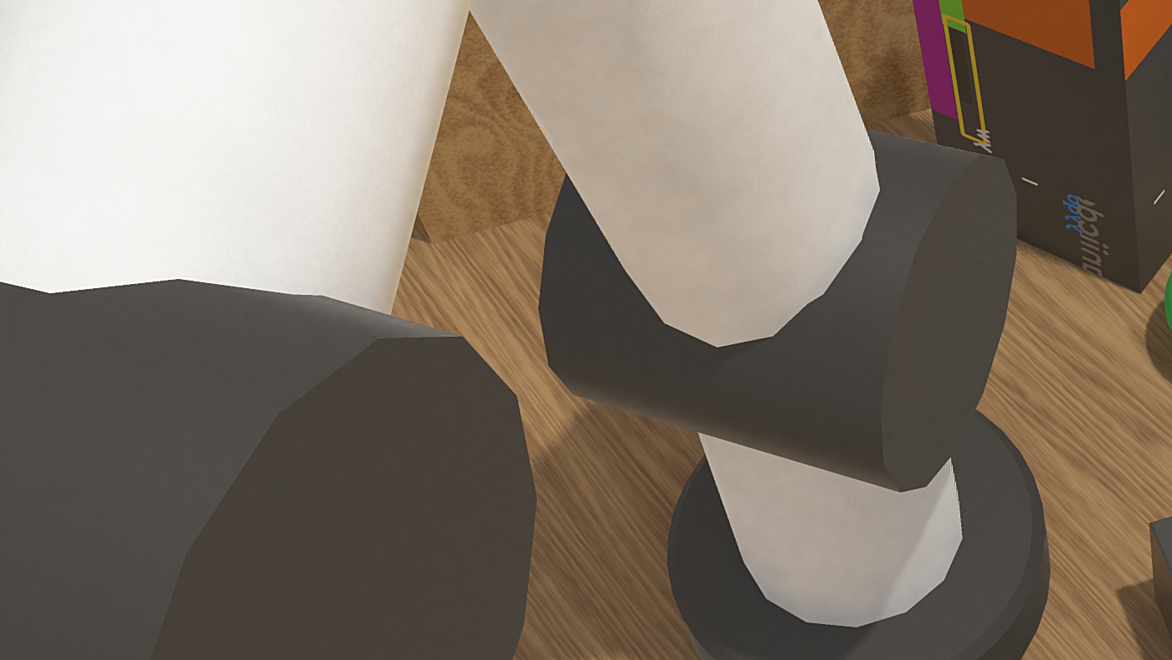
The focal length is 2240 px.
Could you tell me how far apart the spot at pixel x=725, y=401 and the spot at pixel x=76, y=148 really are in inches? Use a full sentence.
The spot at pixel x=76, y=148 lies at a distance from the spot at pixel x=725, y=401 of about 13.7 inches.

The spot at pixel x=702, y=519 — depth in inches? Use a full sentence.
The spot at pixel x=702, y=519 lies at roughly 32.6 inches from the camera.

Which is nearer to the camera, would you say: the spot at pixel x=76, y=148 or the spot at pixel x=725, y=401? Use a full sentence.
Depth-wise, of the spot at pixel x=76, y=148 and the spot at pixel x=725, y=401, the nearer is the spot at pixel x=76, y=148.

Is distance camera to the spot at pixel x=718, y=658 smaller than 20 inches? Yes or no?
No.

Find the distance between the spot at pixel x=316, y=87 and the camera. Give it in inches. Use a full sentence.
The z-distance from the camera to the spot at pixel x=316, y=87 is 13.9 inches.

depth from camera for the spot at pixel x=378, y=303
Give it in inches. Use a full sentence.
In this image, the depth of the spot at pixel x=378, y=303 is roughly 14.6 inches.

